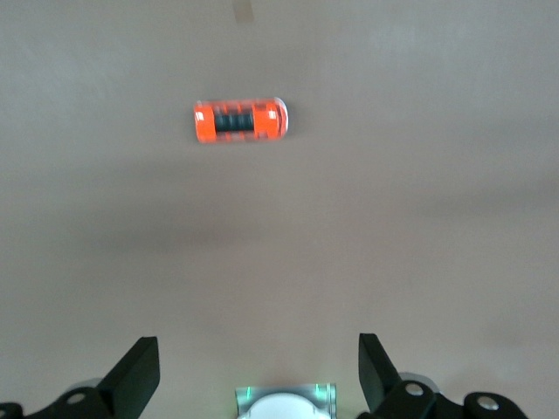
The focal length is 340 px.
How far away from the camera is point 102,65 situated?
45.3 centimetres

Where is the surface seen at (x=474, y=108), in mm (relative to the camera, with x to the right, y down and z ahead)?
(269, -147, 470)

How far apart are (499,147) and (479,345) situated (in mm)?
367

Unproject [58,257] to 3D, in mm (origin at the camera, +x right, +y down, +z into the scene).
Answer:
(-369, 72, 555)

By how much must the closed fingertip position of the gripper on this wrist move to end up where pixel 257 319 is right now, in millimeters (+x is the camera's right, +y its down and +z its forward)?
(-34, 125, 434)

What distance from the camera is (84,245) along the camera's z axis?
0.548m

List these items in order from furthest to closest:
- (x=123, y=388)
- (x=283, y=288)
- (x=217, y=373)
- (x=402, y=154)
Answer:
(x=217, y=373), (x=283, y=288), (x=402, y=154), (x=123, y=388)

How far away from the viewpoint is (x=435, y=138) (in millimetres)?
485

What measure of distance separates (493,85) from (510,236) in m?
0.242

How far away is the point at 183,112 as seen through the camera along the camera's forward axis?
0.474 m

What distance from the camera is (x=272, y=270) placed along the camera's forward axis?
56.3cm

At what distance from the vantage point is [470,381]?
650 mm

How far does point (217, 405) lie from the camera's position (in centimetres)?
67.4

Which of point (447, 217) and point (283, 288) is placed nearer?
point (447, 217)

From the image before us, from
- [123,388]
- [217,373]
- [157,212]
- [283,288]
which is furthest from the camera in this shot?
[217,373]

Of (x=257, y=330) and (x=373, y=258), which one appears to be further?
(x=257, y=330)

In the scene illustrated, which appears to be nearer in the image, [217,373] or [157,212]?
[157,212]

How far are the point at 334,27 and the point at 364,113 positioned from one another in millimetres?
117

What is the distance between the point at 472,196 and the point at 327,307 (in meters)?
0.295

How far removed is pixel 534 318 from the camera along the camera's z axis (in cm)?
59.6

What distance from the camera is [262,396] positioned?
66.6cm

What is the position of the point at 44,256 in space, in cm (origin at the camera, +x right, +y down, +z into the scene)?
(-39.3, 7.1, 55.4)

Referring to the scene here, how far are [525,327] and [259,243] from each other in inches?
19.76

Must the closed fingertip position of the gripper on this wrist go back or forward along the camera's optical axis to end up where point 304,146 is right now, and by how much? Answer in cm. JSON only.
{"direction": "forward", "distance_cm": 32.6}

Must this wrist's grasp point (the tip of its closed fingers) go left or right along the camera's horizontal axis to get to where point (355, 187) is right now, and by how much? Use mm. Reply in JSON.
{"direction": "right", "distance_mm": 122}

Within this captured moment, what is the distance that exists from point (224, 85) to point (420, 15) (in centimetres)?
27.0

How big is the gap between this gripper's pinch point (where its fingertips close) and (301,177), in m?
0.364
